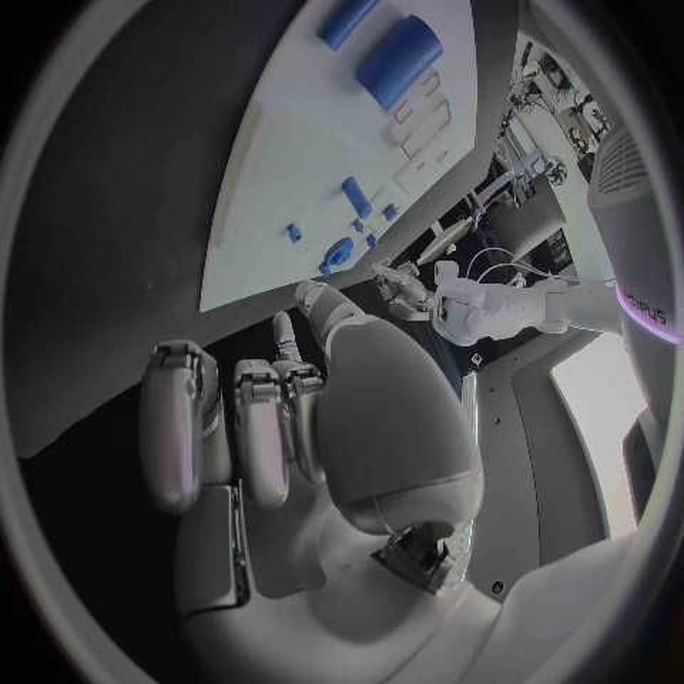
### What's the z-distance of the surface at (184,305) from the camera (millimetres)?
192 millimetres

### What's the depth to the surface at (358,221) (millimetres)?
292 millimetres

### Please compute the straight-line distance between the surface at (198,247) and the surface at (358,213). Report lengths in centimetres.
16.2 centimetres

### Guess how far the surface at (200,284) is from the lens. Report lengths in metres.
0.188 metres

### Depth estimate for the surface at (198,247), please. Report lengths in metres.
0.148 metres

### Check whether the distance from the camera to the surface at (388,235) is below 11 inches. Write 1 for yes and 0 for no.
0

